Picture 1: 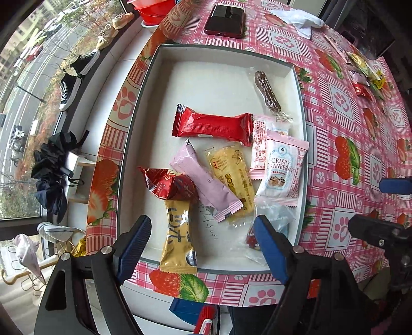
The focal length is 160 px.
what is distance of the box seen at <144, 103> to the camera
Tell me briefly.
Roughly 179 millimetres.
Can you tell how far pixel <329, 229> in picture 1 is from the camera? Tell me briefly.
Maybe 179 millimetres.
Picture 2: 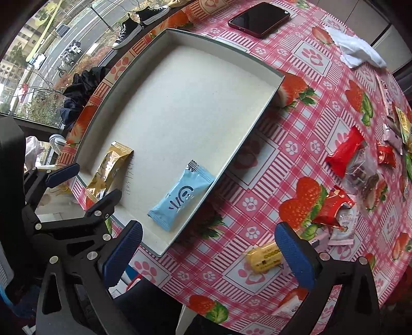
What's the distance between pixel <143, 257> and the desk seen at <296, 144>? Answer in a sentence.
I get 314 millimetres.
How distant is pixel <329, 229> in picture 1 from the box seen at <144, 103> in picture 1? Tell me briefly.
Straight line: 326 millimetres.
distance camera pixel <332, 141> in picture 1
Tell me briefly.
Somewhere near 191 millimetres.
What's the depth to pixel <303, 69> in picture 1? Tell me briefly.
205 millimetres.
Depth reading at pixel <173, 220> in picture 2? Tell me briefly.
Roughly 218 millimetres.
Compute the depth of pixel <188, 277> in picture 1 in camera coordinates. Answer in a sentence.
It's about 179 millimetres away.
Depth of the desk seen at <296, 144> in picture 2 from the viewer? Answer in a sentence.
I'd estimate 203 millimetres.
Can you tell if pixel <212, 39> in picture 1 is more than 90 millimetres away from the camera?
yes
